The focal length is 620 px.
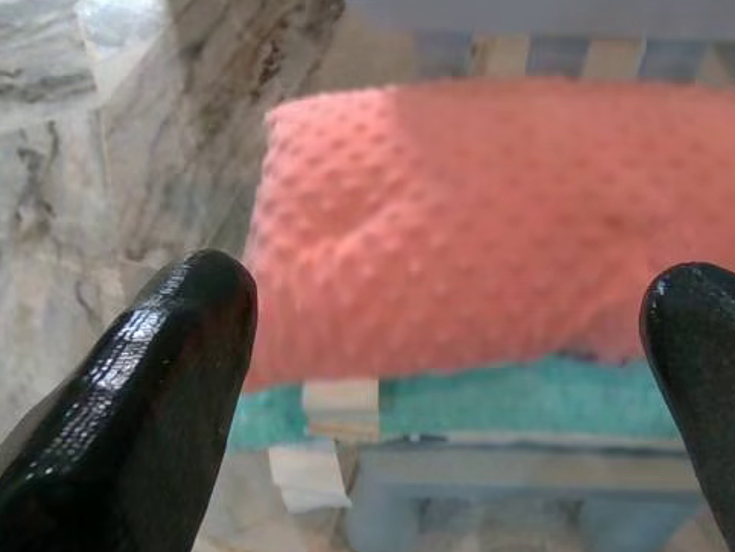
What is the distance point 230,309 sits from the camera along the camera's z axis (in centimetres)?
9.2

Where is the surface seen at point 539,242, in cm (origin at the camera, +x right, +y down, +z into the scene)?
(10.0, -1.9, 35.2)

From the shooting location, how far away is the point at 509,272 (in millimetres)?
351

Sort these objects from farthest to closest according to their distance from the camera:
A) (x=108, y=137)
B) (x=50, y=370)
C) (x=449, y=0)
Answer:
(x=108, y=137), (x=50, y=370), (x=449, y=0)

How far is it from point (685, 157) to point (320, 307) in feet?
0.793

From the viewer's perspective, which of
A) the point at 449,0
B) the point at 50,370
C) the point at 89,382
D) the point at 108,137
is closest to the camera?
the point at 89,382

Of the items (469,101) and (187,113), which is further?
(187,113)

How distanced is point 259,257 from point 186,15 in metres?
0.989

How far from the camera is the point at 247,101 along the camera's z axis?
1074 millimetres

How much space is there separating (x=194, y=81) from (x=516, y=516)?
878 millimetres

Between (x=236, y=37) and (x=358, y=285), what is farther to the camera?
(x=236, y=37)

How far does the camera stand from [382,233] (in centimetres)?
37.2

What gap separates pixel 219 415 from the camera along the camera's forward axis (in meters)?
0.090

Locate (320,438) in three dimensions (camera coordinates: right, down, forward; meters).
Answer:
(-0.030, 0.107, 0.418)

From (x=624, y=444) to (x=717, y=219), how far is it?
0.170m

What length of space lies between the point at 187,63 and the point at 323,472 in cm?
91.6

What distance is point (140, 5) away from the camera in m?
1.222

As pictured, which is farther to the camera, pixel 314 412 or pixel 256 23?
pixel 256 23

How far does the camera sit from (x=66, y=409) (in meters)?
0.064

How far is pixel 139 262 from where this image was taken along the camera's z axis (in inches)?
36.28

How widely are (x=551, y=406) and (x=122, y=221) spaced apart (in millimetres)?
756

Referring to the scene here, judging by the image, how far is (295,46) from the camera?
114.2 cm

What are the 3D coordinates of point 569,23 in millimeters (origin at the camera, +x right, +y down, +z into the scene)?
(153, -191, 448)
